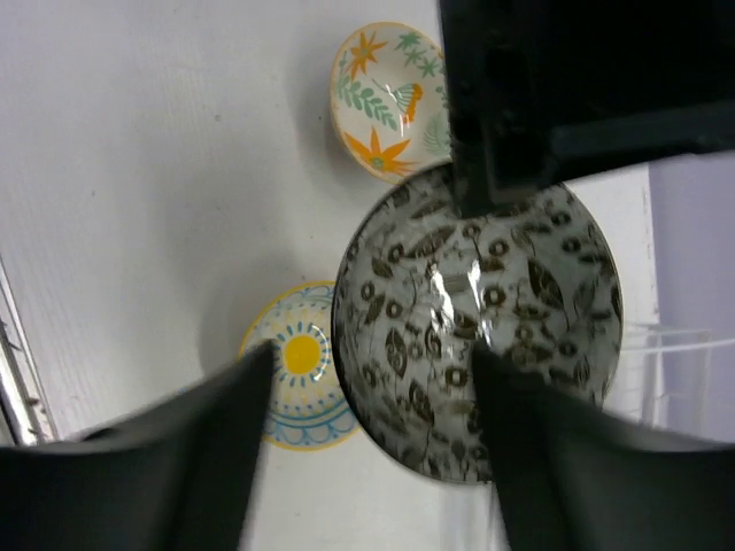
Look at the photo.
How far off is point (682, 350) from whoever took this picture? In centimeters, please.
64.7

Give the depth of the sun-patterned bowl near (293, 377) relative to the camera. In centimeters, please.
35.8

How far does point (685, 193) lie from the point of view of this shot? In centimeters, please.
59.4

How far is point (583, 530) from me, looking through this camera? In centimeters, please.
6.6

Work out whether point (141, 66) or point (302, 528) is the more distant one.
point (302, 528)

Under 70 cm from the camera, point (428, 106)?
Yes

